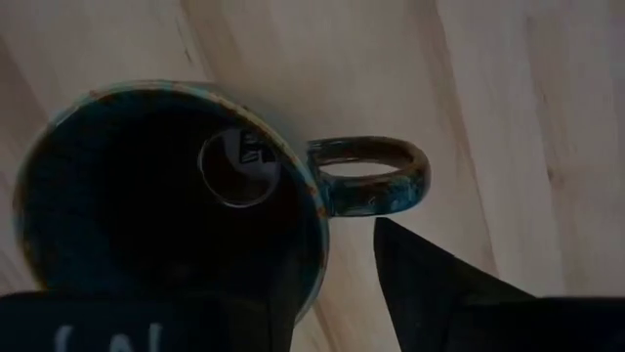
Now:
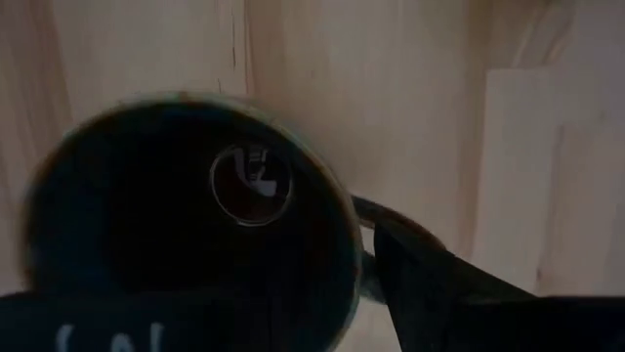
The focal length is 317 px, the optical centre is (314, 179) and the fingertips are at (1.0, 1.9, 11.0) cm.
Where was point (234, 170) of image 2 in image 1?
[224, 154]
